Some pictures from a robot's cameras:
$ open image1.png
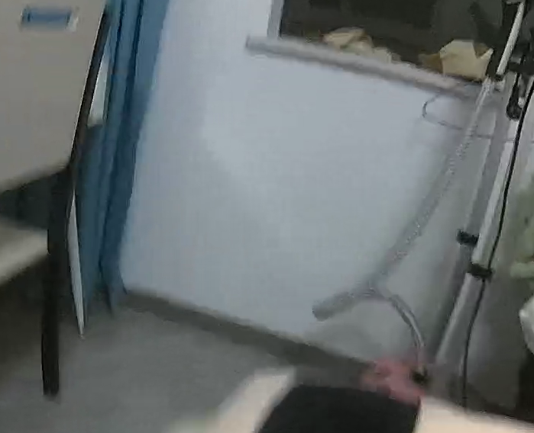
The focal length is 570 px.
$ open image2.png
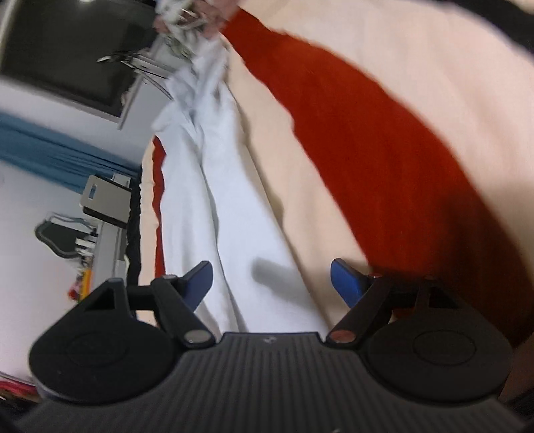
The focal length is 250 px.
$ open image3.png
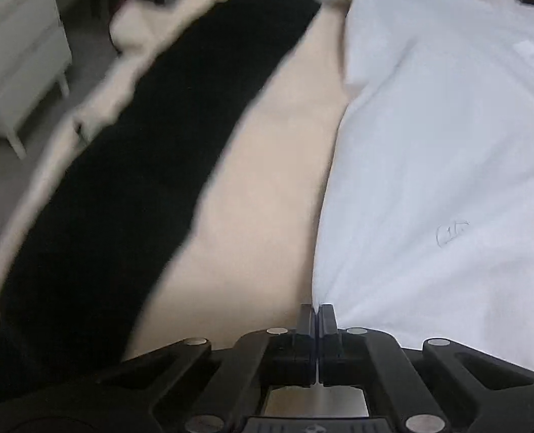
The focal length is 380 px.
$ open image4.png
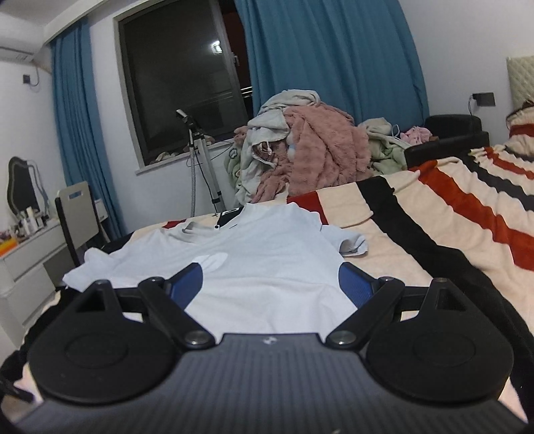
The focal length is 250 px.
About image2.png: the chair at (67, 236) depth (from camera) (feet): 4.7
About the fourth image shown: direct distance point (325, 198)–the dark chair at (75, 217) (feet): 4.5
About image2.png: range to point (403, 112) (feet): 0.5
